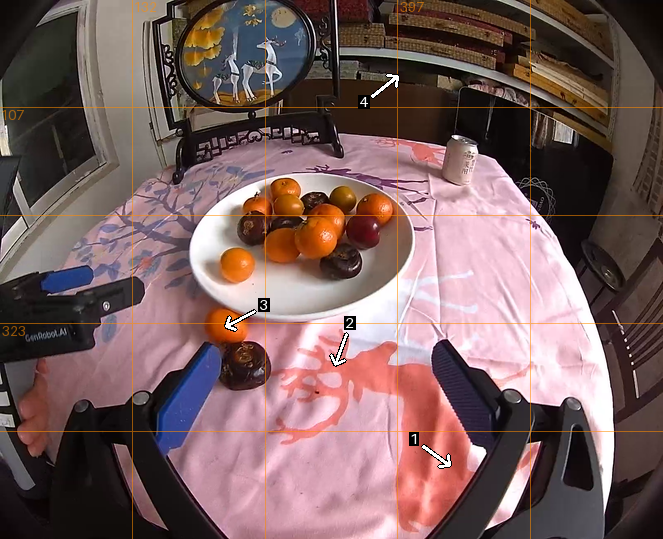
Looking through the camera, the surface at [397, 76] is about 96.2 centimetres away.
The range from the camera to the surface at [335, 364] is 19.9 centimetres.
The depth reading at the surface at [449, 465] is 12.8 centimetres.
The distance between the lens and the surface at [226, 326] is 19.2 centimetres.
